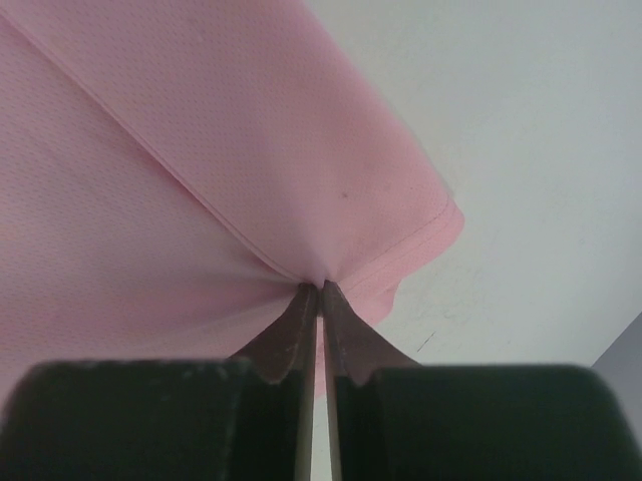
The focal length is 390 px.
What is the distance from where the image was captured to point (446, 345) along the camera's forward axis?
227mm

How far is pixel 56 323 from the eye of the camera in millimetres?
115

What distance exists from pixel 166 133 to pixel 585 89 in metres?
0.183

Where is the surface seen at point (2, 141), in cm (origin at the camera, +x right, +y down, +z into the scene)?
(-7.4, -2.4, 9.0)

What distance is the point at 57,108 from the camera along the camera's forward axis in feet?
0.302

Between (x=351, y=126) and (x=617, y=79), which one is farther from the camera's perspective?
(x=617, y=79)

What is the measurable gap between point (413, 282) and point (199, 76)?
0.126m

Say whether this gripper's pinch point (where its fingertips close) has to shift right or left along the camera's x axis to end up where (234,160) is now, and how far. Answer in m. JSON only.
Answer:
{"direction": "left", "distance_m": 0.025}

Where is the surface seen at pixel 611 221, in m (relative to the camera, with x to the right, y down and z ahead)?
(0.191, -0.016, 0.256)

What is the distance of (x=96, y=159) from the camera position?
101mm

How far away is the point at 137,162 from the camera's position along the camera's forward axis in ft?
0.346

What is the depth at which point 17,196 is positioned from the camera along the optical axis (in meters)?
0.096

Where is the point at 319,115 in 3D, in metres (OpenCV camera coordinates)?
(-0.001, -0.041, 0.123)

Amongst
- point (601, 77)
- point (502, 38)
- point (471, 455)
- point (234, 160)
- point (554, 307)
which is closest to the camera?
point (471, 455)

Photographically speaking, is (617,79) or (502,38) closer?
(502,38)

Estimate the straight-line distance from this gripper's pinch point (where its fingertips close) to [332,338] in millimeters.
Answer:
56

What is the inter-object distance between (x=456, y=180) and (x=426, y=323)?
0.080 meters

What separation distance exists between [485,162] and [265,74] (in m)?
0.105

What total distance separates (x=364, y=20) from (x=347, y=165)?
44mm

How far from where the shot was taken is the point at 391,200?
15.2 centimetres

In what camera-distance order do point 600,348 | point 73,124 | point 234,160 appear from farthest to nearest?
point 600,348 → point 234,160 → point 73,124

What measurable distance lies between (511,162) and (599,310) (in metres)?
0.230

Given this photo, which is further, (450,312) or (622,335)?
(622,335)

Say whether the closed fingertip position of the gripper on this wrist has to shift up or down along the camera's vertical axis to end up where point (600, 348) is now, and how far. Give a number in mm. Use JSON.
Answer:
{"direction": "down", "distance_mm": 83}

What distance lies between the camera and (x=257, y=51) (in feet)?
0.348

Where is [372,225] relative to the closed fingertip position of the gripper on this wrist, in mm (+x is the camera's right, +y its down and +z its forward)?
(21, -25, 4)

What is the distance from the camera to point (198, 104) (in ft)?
0.347
